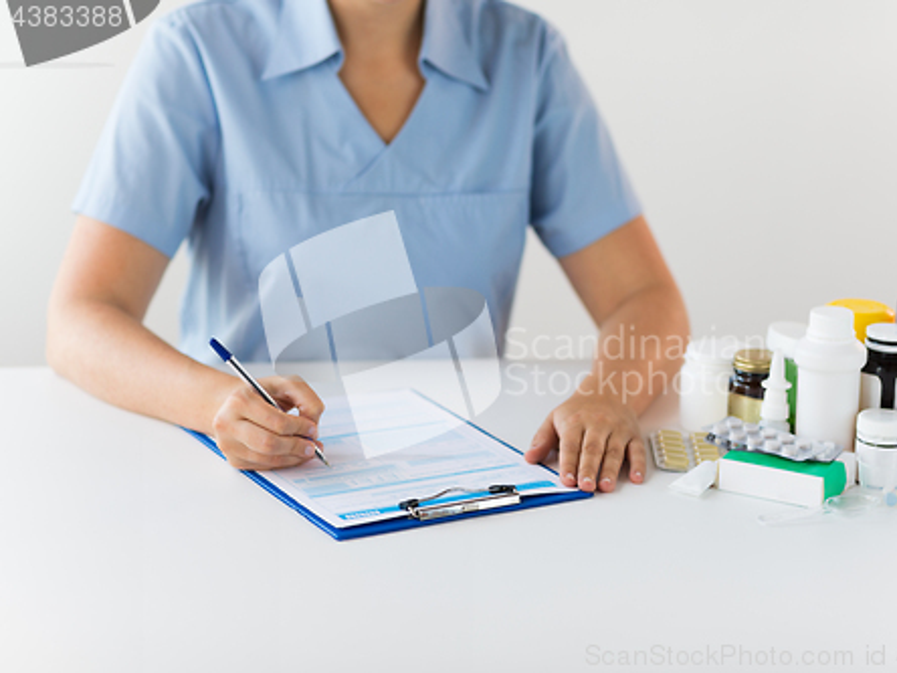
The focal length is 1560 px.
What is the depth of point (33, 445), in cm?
119.7
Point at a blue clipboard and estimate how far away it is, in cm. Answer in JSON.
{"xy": [394, 522], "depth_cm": 105.0}
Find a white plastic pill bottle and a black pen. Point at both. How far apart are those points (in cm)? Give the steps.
White plastic pill bottle: at (829, 376), depth ≈ 113.1 cm
Black pen: at (253, 382), depth ≈ 115.2 cm
Gap across the image ≈ 42.1 cm
Depth gap = 115.2 − 113.1 = 2.1 cm
Total distance = √(gap across the image² + depth gap²) = √(42.1² + 2.1²) = 42.2 cm
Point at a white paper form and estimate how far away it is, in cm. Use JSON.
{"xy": [401, 467], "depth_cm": 114.0}
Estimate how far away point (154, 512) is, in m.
1.075
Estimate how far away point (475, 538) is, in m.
1.041
